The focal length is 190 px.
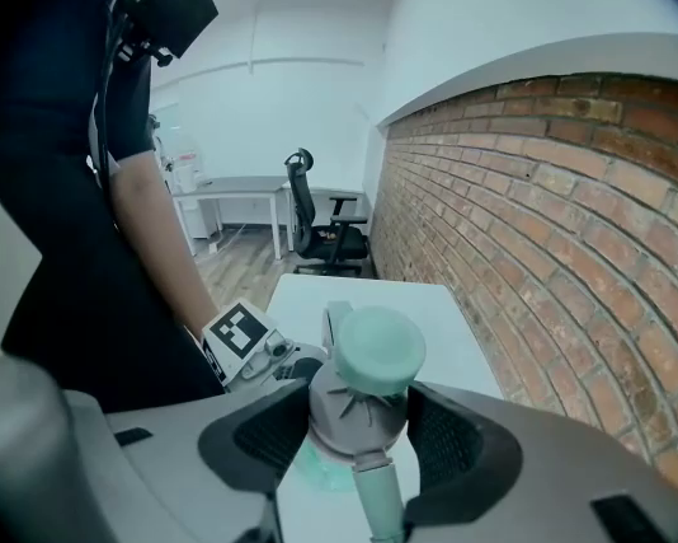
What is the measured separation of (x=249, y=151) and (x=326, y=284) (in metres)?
2.388

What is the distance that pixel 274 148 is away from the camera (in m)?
2.084

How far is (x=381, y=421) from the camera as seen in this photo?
0.240 ft

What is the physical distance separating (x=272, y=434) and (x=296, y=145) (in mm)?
2566

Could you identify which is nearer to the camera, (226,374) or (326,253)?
(226,374)

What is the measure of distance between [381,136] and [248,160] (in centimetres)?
162.0

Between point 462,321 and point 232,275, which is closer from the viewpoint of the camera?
point 462,321

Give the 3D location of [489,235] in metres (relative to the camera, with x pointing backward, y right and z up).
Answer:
(-0.450, 0.424, 0.111)

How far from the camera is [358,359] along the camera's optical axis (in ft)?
0.209

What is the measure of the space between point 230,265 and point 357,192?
1.553 m

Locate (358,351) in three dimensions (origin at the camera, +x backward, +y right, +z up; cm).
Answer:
(-6.6, 0.7, -2.9)

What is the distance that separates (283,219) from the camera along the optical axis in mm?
2521

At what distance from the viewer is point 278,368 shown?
23.0 centimetres

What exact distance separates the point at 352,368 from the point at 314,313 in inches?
18.23

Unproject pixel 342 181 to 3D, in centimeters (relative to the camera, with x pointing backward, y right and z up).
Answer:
(-213.1, 2.5, 104.4)

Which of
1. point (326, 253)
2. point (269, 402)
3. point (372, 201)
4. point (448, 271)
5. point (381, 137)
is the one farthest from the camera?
point (372, 201)

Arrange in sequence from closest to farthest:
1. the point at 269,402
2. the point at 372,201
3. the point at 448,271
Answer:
the point at 269,402, the point at 448,271, the point at 372,201

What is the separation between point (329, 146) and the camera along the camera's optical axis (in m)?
2.038

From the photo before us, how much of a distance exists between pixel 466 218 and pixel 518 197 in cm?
21.6

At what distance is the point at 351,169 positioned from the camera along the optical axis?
2.152 metres

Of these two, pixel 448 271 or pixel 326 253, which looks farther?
pixel 326 253

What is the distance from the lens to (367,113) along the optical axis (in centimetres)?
178.9

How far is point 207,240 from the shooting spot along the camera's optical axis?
2441 mm
